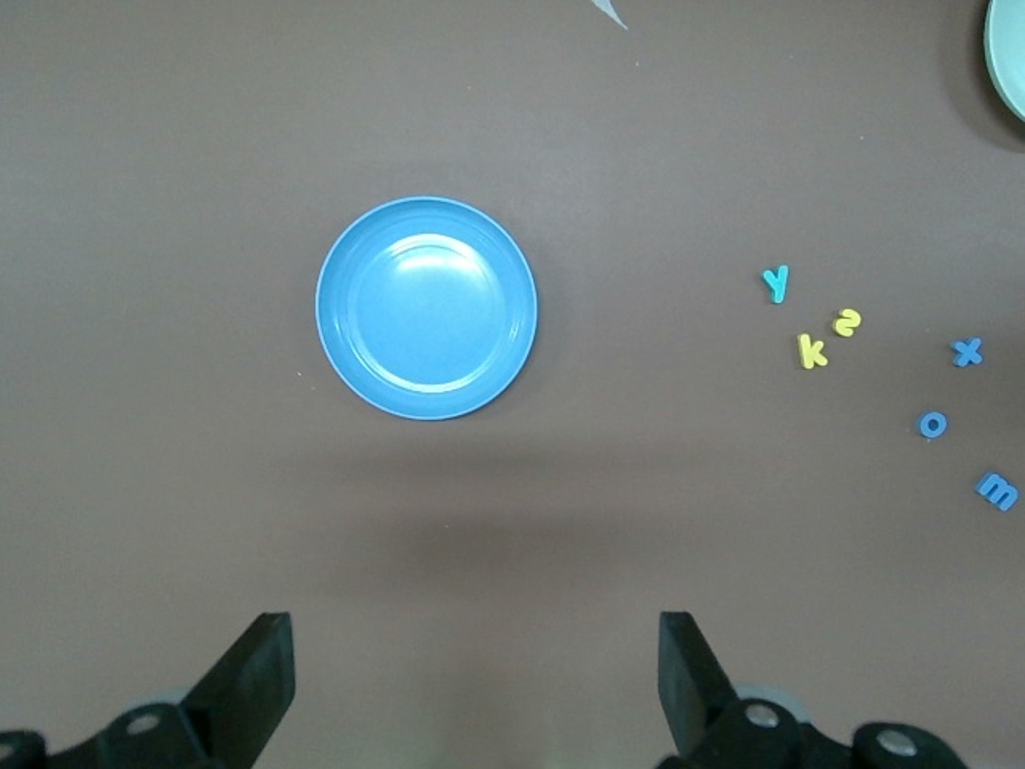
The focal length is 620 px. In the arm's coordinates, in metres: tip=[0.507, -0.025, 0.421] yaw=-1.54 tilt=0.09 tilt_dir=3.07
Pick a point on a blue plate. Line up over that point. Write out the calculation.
Blue plate: at (425, 289)
Going straight down, the gripper lands at: (509, 382)
Error right in the picture ≈ -0.075 m
Error up in the picture ≈ 0.085 m
Picture right, in the arm's axes = (cos(yaw), sin(yaw)) = (cos(-1.54), sin(-1.54)) = (0.031, -1.000)
Picture up, in the arm's axes = (-sin(yaw), cos(yaw)) = (1.000, 0.031)
Move = error right × picture right + error up × picture up = -0.075 × (0.031, -1.000) + 0.085 × (1.000, 0.031) = (0.083, 0.078) m
Goal = tip + move = (0.507, -0.025) + (0.083, 0.078) = (0.590, 0.053) m
Length of the move = √(0.083² + 0.078²) = 0.114 m
Lined up before the move (within 0.02 m)? 0.114 ≥ 0.02, so no
